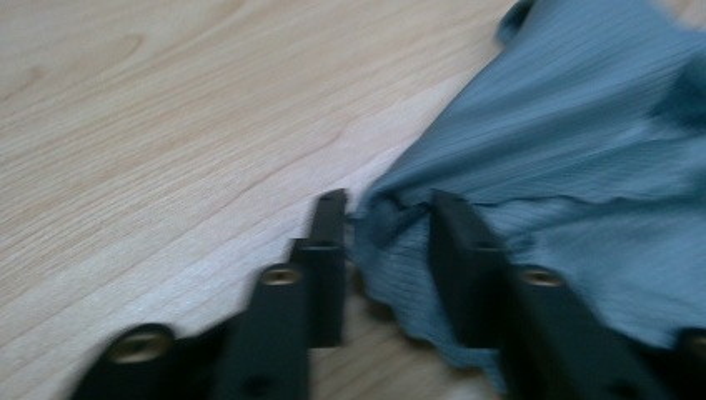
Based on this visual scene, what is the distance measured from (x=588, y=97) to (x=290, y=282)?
112 millimetres

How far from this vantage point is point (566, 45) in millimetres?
123

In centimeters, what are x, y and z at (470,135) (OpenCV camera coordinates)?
(3.6, -2.0, 11.0)

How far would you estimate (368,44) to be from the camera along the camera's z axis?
165mm

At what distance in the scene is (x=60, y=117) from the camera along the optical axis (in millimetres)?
142

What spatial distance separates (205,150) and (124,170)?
3.0cm

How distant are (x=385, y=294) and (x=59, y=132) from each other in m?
0.14

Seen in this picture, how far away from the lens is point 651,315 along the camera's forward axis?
9.3 centimetres

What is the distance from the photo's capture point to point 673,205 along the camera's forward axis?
0.11 m

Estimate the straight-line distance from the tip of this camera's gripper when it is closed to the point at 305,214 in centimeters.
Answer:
2.9

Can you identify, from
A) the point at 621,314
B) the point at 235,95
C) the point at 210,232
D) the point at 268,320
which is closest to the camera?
the point at 268,320

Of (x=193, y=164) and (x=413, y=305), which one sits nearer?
(x=413, y=305)

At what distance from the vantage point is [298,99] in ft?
0.49

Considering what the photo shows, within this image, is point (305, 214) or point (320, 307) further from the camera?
point (305, 214)

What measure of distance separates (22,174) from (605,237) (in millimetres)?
197

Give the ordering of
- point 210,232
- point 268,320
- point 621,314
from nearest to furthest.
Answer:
point 268,320, point 621,314, point 210,232

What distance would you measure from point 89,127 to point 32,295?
0.07 m

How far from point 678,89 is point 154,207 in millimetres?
187

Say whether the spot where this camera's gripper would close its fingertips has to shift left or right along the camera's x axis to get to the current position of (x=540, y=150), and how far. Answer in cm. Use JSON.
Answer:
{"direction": "right", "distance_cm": 5.2}

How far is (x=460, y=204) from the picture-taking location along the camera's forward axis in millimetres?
93

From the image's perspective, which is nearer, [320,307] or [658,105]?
[320,307]

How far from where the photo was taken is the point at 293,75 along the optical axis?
0.15 m

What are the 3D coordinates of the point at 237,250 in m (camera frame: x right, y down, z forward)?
(-0.039, 0.017, 0.120)

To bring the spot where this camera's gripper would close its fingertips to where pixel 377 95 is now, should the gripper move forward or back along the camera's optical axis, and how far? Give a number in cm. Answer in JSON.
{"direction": "forward", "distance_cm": 3.8}

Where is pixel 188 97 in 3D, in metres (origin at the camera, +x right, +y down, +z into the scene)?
(-0.068, -0.042, 0.148)

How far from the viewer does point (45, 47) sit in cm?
15.8

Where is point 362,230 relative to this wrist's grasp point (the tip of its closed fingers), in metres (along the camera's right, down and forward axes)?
(-0.007, 0.001, -0.014)
